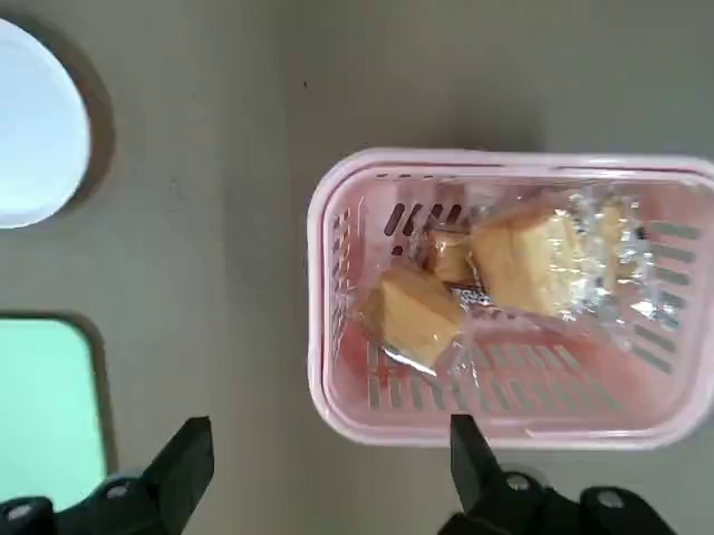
Operator: If the camera pans steadily, which direction, left or right, keeps the pink basket at pixel 551,390 in view the longest?
Robot: right
Operator: Suppose the image is mirrored so that its top and bottom trade places. Is the white plate at pixel 46,138 then on the left or right side?
Robot: left
